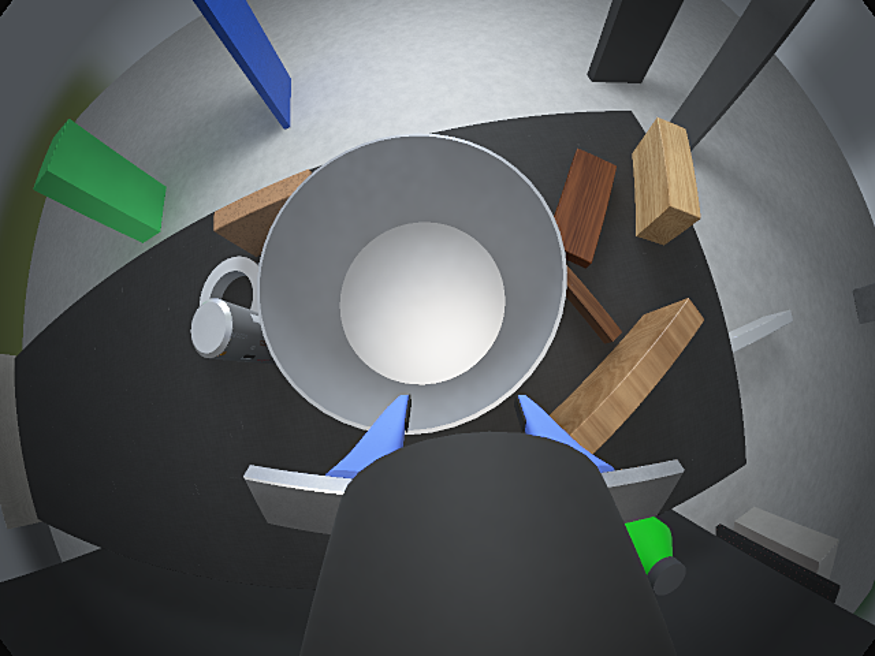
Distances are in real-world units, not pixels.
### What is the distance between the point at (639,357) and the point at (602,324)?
~7.4 centimeters.

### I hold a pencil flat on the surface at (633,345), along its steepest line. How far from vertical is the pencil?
~0°.

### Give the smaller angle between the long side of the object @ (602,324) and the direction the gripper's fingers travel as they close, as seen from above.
~50°.

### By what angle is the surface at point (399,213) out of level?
~71°.

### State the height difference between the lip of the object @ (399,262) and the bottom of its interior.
~11.9 centimeters.

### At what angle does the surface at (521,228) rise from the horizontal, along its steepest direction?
~77°.

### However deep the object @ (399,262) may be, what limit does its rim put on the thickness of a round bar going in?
~24.2 centimeters.

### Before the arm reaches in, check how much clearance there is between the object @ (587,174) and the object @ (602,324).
~0.7 centimeters.

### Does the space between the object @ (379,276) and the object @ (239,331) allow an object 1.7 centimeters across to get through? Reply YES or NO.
YES.

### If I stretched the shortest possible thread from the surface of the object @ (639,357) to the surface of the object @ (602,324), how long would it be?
~1.2 centimeters.

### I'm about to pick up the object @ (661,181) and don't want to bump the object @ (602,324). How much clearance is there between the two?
~11.6 centimeters.

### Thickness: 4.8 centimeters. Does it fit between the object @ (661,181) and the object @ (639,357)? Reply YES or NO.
YES.

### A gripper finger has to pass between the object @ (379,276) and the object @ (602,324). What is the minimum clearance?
~3.8 centimeters.

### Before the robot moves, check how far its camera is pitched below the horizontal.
~81°.

